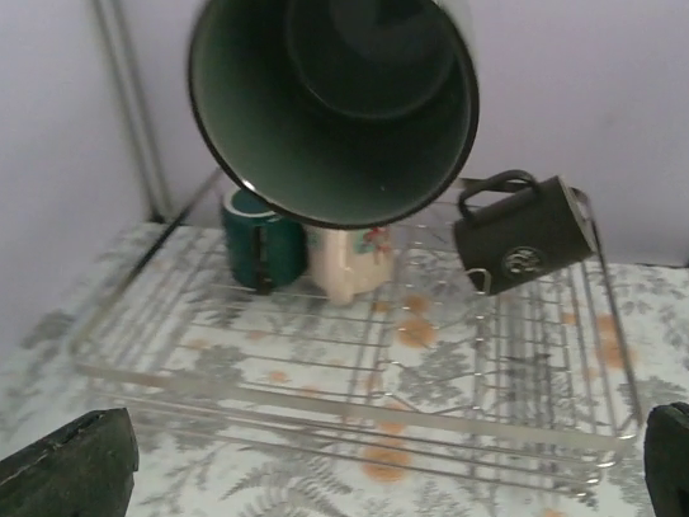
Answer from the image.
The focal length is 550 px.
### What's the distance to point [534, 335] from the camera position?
About 54.9 centimetres.

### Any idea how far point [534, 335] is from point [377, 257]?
About 17.8 centimetres.

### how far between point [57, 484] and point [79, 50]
About 64.2 centimetres.

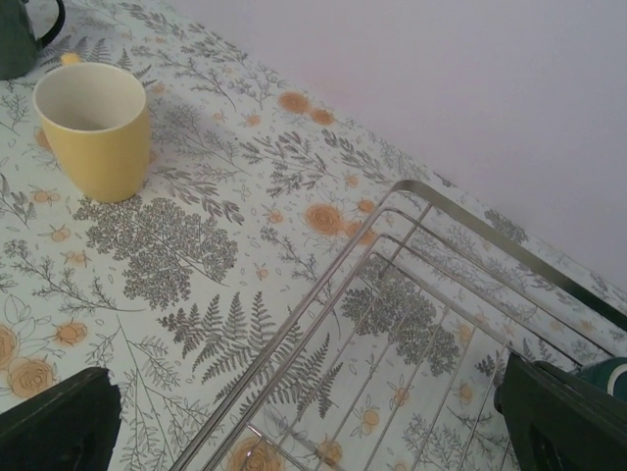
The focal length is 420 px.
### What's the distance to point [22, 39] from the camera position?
About 42.8 centimetres.

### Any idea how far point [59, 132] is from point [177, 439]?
About 24.0 centimetres.

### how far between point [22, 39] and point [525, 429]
About 54.1 centimetres.

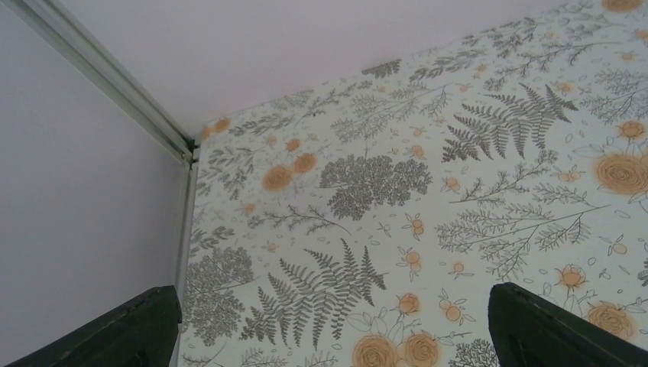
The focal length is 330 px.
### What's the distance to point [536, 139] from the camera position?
About 35.4 centimetres.

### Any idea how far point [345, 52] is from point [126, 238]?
About 37.3 centimetres.

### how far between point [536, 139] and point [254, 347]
About 36.5 centimetres.

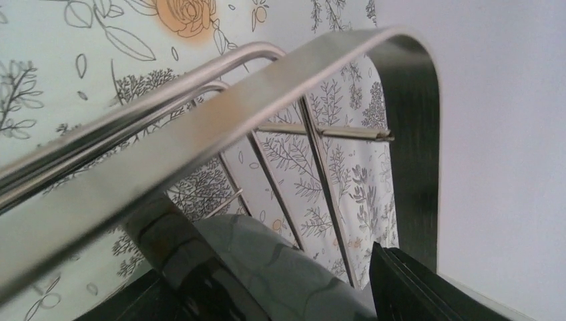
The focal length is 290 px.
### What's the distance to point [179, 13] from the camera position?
About 12.8 centimetres.

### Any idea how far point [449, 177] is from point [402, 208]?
About 21.4 centimetres.

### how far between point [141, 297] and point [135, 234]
About 2.4 centimetres.

